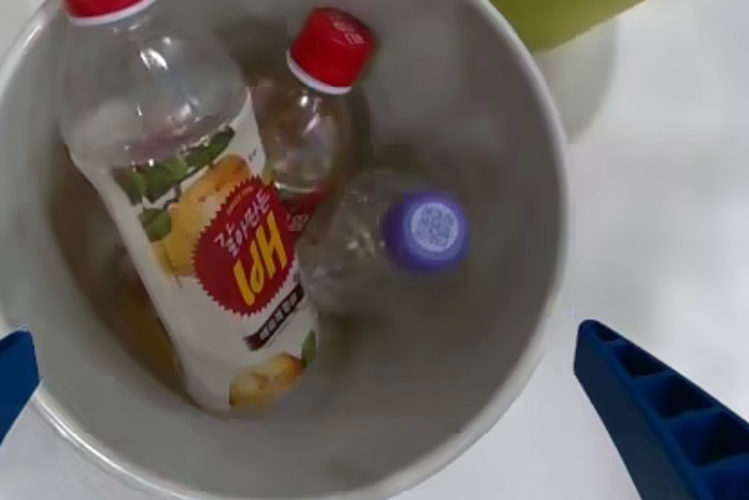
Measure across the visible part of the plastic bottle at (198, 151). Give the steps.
Actual span ≈ 6.1 cm
Edge pixels: (103, 199), (255, 123)
Apparent span = √((255 − 103)² + (199 − 123)²) = 170 px
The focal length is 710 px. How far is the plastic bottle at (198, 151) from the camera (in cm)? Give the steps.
Distance from the camera = focal length × actual span / apparent span = 710 × 6.1 / 170 = 25.5 cm
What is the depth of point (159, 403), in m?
0.29
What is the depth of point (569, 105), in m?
0.52
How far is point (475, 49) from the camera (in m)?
0.29
